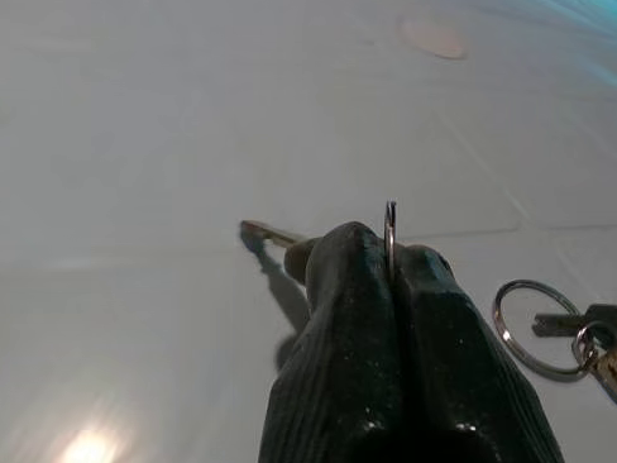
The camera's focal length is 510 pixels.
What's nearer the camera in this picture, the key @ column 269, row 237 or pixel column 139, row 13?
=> The key @ column 269, row 237 is the nearer one.
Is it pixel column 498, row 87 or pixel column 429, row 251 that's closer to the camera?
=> I'd say pixel column 429, row 251.
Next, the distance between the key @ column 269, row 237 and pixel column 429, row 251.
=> I get 8 centimetres.
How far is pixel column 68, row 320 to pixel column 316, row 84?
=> It comes to 15 centimetres.
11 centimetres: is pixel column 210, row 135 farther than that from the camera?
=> Yes
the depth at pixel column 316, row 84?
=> I'd say 24 centimetres.
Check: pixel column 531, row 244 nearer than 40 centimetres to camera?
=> Yes
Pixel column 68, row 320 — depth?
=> It's 13 centimetres away.
